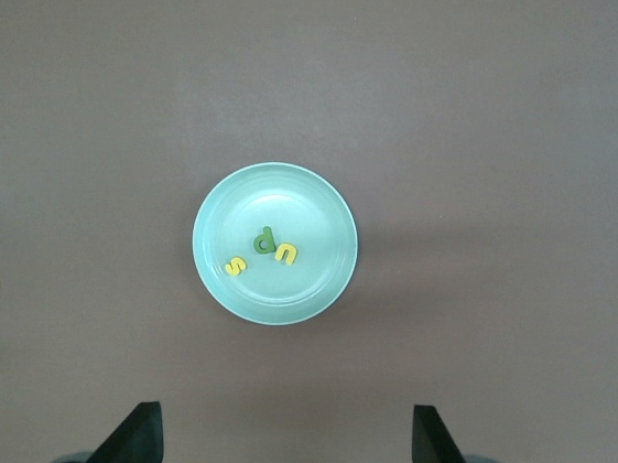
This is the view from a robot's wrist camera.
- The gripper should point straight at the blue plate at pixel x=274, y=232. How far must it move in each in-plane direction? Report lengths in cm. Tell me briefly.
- It needs 4 centimeters to the left and 5 centimeters up.
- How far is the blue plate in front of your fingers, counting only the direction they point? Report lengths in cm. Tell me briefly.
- 38 centimeters.
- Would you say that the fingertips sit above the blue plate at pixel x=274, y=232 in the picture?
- No.
